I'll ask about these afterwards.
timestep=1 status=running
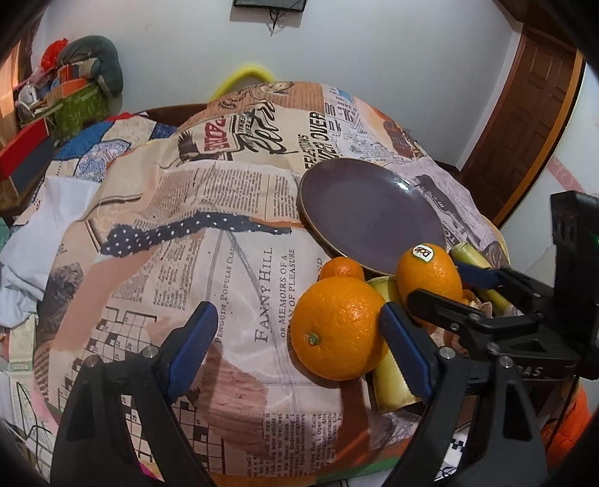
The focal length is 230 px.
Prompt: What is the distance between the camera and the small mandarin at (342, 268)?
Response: In this image, the depth of the small mandarin at (342, 268) is roughly 17.7 centimeters.

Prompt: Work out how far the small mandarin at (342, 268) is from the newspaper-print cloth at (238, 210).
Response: In the real scene, the small mandarin at (342, 268) and the newspaper-print cloth at (238, 210) are separated by 11.8 centimeters, point to point.

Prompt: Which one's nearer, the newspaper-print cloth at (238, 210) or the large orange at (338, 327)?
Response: Of the large orange at (338, 327) and the newspaper-print cloth at (238, 210), the one nearer the lens is the large orange.

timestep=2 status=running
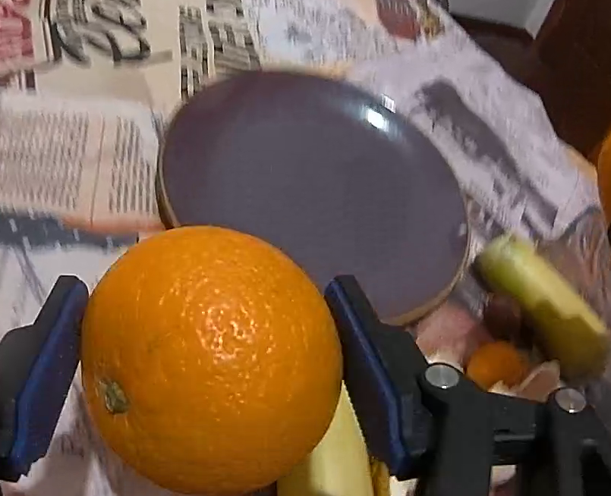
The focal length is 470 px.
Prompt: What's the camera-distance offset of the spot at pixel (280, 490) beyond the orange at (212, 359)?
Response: The depth offset of the spot at pixel (280, 490) relative to the orange at (212, 359) is 8.2 centimeters.

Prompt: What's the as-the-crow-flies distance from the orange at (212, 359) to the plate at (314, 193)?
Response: The vector from the orange at (212, 359) to the plate at (314, 193) has a length of 20.7 centimeters.

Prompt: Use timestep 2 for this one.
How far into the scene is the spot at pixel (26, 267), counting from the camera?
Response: The spot at pixel (26, 267) sits 18.7 centimeters from the camera.

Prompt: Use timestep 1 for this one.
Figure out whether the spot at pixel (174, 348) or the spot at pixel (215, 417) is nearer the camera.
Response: Between the spot at pixel (215, 417) and the spot at pixel (174, 348), the one closer to the camera is the spot at pixel (174, 348).

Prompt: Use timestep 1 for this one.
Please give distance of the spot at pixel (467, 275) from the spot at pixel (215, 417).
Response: The straight-line distance between the spot at pixel (467, 275) and the spot at pixel (215, 417) is 23.6 centimeters.

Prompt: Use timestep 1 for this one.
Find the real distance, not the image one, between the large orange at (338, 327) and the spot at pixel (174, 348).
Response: Taking depth into account, the large orange at (338, 327) and the spot at pixel (174, 348) are 8.3 centimeters apart.

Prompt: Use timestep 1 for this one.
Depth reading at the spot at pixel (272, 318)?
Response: Along the camera's viewing axis, the spot at pixel (272, 318) is 16.0 centimeters out.

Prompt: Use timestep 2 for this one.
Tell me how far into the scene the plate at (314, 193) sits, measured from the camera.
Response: Looking through the camera, the plate at (314, 193) is about 28.3 centimeters away.

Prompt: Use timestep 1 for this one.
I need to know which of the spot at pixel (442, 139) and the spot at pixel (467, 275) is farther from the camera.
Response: Of the spot at pixel (442, 139) and the spot at pixel (467, 275), the one with the larger depth is the spot at pixel (442, 139).

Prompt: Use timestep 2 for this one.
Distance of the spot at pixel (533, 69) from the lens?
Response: The picture puts the spot at pixel (533, 69) at a depth of 203.9 centimeters.

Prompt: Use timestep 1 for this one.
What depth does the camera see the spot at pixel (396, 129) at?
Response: From the lens, the spot at pixel (396, 129) is about 60.9 centimeters away.

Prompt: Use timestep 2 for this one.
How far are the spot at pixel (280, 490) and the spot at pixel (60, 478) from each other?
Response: The distance separating the spot at pixel (280, 490) and the spot at pixel (60, 478) is roughly 8.5 centimeters.

